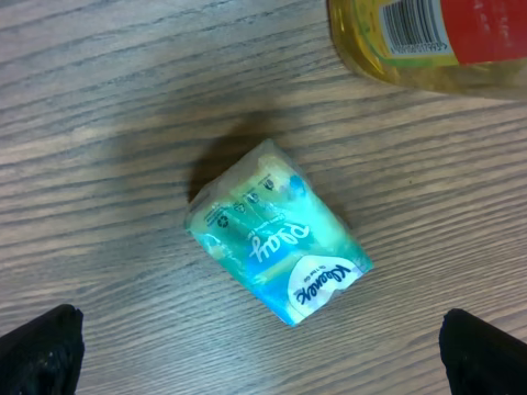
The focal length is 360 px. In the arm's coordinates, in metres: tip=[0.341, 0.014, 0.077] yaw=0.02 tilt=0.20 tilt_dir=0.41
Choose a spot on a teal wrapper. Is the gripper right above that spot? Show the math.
Teal wrapper: at (262, 224)
Where the gripper would land: (245, 237)
Offset right in the image ~ 0.006 m
Offset up in the image ~ 0.006 m
Image right, in the arm's axes = (cos(yaw), sin(yaw)) = (cos(0.02), sin(0.02)) = (1.000, 0.020)
Image up, in the arm's axes = (-sin(yaw), cos(yaw)) = (-0.020, 1.000)
Move = offset right * image right + offset up * image up = 0.006 * (1.000, 0.020) + 0.006 * (-0.020, 1.000) = (0.006, 0.006) m
New position = tip + move = (0.341, 0.014) + (0.006, 0.006) = (0.347, 0.020) m
Distance to move = sqrt(0.006**2 + 0.006**2) = 0.008 m
Lined up (within 0.02 m)? 0.008 < 0.02, so yes
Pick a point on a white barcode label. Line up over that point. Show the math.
White barcode label: at (411, 17)
Where the gripper would land: (245, 237)
Offset right in the image ~ 0.042 m
Offset up in the image ~ 0.078 m
Image right, in the arm's axes = (cos(yaw), sin(yaw)) = (cos(0.02), sin(0.02)) = (1.000, 0.020)
Image up, in the arm's axes = (-sin(yaw), cos(yaw)) = (-0.020, 1.000)
Move = offset right * image right + offset up * image up = 0.042 * (1.000, 0.020) + 0.078 * (-0.020, 1.000) = (0.040, 0.079) m
New position = tip + move = (0.341, 0.014) + (0.040, 0.079) = (0.381, 0.093) m
Distance to move = sqrt(0.040**2 + 0.079**2) = 0.089 m
Already lined up (within 0.02 m)? 0.089 >= 0.02, so no
